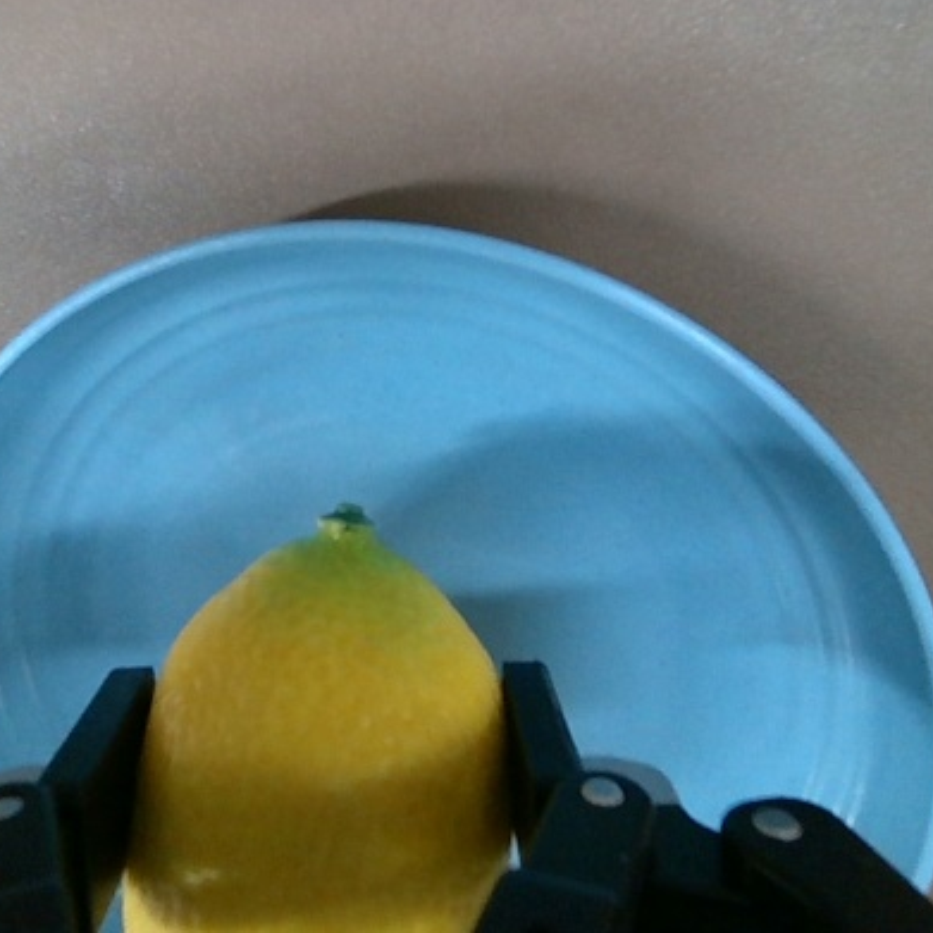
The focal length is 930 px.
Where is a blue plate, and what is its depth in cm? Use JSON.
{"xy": [631, 509], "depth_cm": 17.2}
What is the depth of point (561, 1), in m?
0.158
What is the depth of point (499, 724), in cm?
13.3
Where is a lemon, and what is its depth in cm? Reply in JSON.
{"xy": [323, 791], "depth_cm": 11.3}
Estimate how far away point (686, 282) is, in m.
0.168
